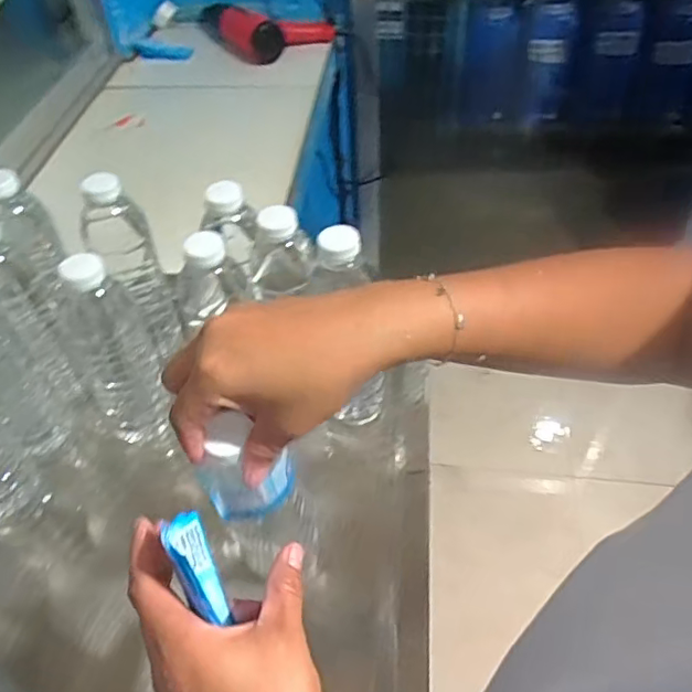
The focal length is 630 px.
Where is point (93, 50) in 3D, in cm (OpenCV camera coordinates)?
(-47.1, -55.1, 117.2)

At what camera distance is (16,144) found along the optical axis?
99.7 cm

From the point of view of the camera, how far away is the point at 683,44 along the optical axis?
2.090 metres

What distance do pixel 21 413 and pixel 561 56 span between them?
2.189m

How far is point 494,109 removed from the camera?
8.215 ft

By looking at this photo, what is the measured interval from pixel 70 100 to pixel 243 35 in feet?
1.154

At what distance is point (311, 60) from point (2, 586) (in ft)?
3.473

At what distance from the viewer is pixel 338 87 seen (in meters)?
1.386

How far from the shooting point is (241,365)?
12.42 inches

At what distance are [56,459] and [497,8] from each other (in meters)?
1.901

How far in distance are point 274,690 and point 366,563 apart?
0.823 ft

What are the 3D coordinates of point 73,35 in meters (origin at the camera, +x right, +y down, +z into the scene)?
(-0.524, -0.595, 1.207)

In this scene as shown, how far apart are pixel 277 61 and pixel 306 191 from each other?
0.398m

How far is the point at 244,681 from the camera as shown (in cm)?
28.7

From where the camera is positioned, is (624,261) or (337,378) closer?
(337,378)

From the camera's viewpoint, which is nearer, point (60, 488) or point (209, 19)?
point (60, 488)

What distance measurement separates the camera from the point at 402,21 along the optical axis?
1.990 meters

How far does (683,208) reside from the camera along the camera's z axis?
225.6 cm

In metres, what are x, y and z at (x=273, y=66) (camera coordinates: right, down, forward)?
(-0.139, -0.532, 1.205)

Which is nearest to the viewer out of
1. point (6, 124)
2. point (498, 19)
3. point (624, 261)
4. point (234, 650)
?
point (234, 650)

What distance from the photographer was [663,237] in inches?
92.34

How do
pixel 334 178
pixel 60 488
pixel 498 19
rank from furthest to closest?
pixel 498 19 > pixel 334 178 > pixel 60 488

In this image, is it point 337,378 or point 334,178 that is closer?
point 337,378
